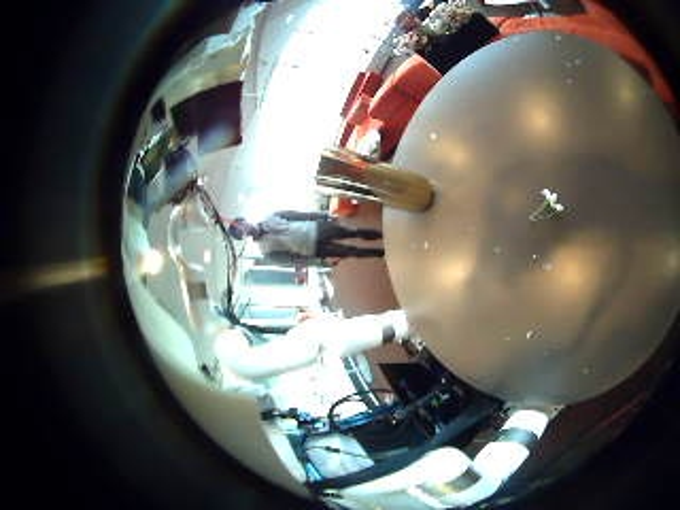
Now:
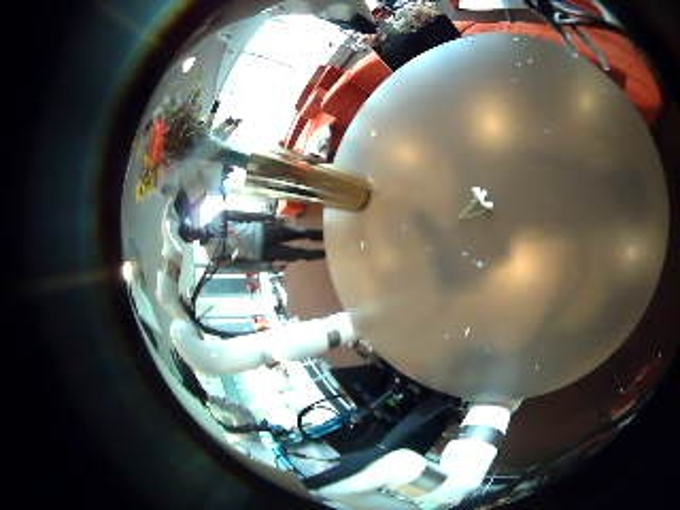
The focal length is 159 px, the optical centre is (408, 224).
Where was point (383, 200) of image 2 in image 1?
[447, 201]
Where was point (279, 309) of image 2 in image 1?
[324, 301]
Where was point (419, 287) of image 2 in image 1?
[483, 288]
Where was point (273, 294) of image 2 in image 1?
[319, 287]
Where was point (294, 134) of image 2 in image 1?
[342, 139]
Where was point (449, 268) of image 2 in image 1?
[515, 270]
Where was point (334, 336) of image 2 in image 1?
[389, 332]
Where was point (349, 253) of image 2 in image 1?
[410, 253]
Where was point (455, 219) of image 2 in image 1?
[526, 221]
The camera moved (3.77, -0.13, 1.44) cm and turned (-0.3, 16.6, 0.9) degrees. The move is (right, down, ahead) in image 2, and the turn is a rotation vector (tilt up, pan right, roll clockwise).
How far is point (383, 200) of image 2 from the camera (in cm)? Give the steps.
Same point in image 1: (447, 201)
Lens distortion: small
Without the rotation = (447, 201) rotated by (0.3, -16.6, -0.9) degrees = (400, 201)
Shift in x = 400 - 383 = 17 px
Pixels from centre = 400 - 408 = -8 px
Depth = (focal length · move right - pixels from centre · move ahead) / shift = (159 · 3.77 - (-8) · 1.44) / 17 = (599.43 - (-11.52)) / 17 = 610.95 / 17 = 35.9 cm
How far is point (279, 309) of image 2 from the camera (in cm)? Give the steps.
Same point in image 1: (324, 301)
Lens distortion: too large to triangulate
Depth by eye ≈ 321.9 cm
